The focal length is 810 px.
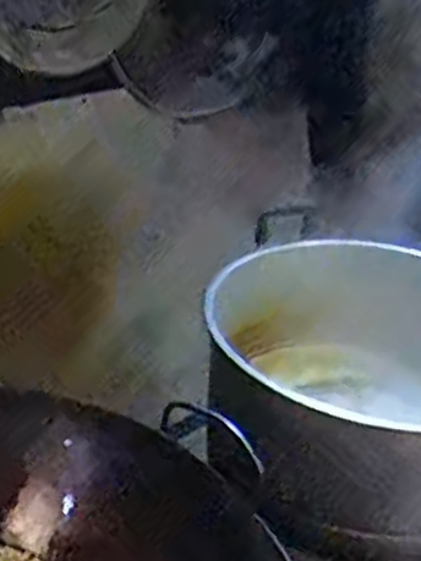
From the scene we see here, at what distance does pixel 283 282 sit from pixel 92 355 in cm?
38.1

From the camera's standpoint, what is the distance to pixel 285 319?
5.261 ft

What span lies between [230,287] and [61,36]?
27.33 inches

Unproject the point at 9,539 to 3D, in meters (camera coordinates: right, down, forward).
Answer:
(-0.285, 0.368, 1.137)

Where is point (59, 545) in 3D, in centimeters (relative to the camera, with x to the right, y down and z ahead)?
(-21.5, 37.8, 114.4)

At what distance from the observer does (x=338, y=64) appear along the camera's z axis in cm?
129.7

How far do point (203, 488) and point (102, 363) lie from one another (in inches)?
16.36

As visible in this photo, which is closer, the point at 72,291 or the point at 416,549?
the point at 416,549

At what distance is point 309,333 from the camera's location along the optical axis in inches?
62.92

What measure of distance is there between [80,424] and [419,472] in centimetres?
61.0

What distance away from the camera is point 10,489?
3.753 feet

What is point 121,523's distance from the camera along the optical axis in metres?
1.15

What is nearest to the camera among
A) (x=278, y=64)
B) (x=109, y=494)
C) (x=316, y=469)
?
(x=109, y=494)

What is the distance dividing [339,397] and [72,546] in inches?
23.87

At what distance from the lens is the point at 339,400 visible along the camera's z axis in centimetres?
153.2

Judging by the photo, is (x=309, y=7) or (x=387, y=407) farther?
(x=387, y=407)

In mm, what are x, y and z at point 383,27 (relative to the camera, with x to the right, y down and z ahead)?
(248, -364, 1186)

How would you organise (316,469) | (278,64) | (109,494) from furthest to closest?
1. (316,469)
2. (278,64)
3. (109,494)

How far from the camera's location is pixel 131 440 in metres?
1.13

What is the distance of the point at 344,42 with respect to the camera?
1.23 m

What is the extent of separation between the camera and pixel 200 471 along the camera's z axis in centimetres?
112.0

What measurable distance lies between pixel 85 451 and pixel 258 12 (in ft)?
2.30

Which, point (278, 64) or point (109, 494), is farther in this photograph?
point (278, 64)
